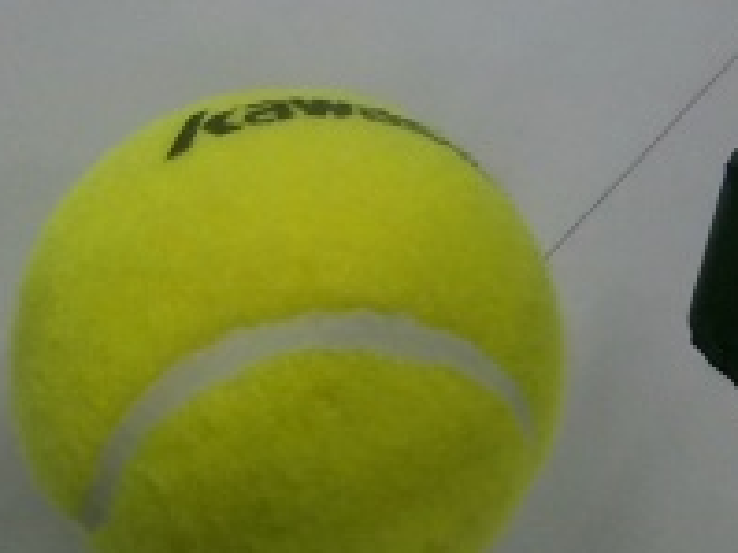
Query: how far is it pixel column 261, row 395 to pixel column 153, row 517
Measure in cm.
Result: 1.6 cm
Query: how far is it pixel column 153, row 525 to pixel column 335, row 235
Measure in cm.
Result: 3.2 cm
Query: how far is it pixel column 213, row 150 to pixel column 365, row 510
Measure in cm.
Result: 3.7 cm
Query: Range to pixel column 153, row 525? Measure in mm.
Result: 74 mm
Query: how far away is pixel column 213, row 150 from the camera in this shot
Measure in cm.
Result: 7.8 cm
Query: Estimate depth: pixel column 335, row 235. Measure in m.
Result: 0.073 m
